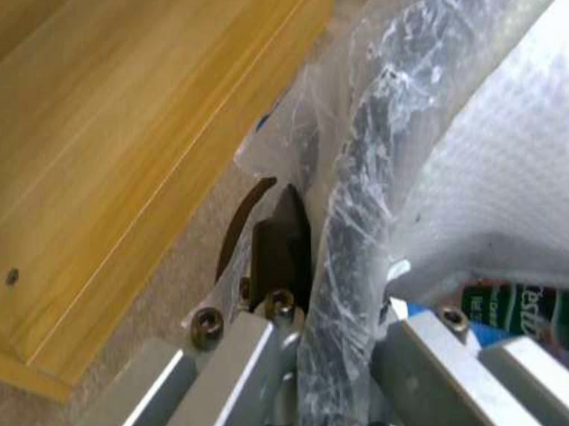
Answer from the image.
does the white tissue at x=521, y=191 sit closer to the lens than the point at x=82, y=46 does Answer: Yes
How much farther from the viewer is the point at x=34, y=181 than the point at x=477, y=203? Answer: About 10.2 inches further away.
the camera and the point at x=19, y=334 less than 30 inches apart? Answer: Yes
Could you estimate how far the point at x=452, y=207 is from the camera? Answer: Approximately 4.8 inches.
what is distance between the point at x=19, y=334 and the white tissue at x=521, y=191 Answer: About 15.1 inches, straight-line.
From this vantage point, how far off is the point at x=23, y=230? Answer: The camera is 14.1 inches from the point at x=23, y=230.
